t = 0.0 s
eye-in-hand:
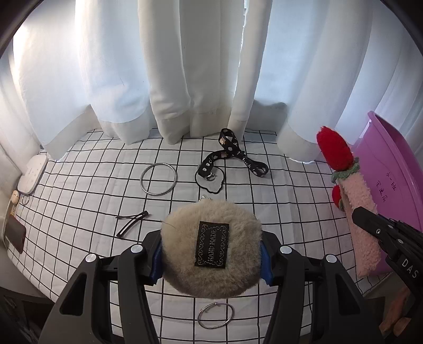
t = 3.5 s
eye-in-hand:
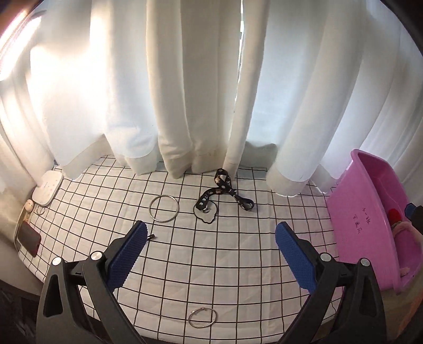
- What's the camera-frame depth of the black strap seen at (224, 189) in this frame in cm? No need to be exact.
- 37 cm
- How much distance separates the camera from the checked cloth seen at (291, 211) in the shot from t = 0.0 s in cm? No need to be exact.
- 26 cm
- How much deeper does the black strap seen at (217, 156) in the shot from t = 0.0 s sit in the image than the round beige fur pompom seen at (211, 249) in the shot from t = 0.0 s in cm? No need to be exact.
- 24 cm
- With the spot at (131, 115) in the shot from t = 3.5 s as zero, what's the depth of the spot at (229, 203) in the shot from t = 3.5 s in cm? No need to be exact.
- 9 cm
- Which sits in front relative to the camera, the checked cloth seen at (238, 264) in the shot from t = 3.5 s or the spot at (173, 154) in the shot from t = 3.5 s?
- the checked cloth seen at (238, 264) in the shot from t = 3.5 s
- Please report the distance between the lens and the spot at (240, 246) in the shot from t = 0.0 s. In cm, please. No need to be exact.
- 8 cm
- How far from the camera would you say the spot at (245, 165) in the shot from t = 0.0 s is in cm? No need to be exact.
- 30 cm
